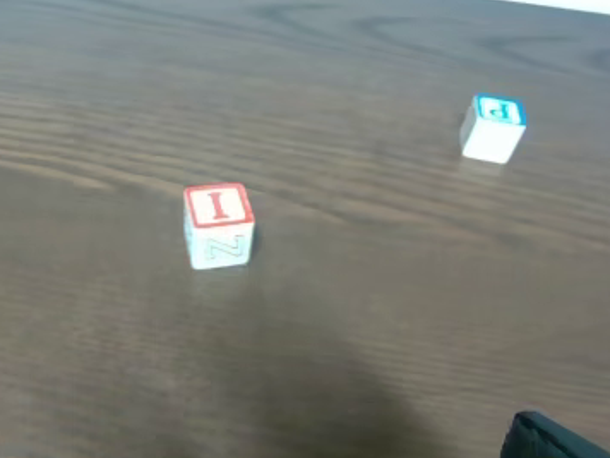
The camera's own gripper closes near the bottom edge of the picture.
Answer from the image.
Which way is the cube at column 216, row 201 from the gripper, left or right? left
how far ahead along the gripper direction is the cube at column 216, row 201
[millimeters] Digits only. 187
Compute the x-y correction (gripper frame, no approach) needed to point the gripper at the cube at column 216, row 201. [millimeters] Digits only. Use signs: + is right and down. (-12, 31)
